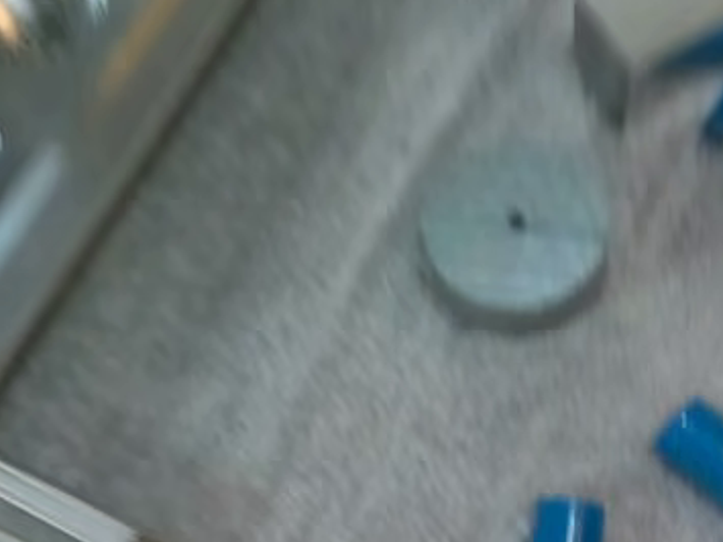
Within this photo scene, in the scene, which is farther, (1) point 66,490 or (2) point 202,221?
(2) point 202,221

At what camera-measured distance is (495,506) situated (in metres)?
0.327

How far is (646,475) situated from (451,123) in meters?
0.118

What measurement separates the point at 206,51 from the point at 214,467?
13.1 cm

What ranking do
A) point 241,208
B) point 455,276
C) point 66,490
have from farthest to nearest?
point 241,208 → point 66,490 → point 455,276

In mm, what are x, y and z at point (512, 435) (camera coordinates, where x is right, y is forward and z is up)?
(41, 333, -44)

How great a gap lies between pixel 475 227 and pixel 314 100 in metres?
0.079

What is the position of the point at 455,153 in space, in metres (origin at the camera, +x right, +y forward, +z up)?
(0.028, 0.365, 0.034)

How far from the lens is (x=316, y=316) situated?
353 mm

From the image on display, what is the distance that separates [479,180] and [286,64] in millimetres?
85

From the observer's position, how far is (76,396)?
1.164ft

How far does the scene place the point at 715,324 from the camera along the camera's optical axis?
13.24 inches

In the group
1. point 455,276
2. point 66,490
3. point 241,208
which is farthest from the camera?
point 241,208

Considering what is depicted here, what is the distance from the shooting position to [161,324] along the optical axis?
35.9cm

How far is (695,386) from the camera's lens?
331mm

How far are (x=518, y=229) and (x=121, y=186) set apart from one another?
12.5cm

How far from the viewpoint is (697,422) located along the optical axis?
12.36 inches

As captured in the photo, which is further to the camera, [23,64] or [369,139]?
[369,139]

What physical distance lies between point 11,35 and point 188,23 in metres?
0.047

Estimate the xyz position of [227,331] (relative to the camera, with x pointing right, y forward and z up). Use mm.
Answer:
(-38, 355, -17)

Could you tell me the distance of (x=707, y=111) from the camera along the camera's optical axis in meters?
0.358

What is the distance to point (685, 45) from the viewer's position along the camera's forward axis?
0.328 m

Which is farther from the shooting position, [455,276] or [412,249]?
[412,249]
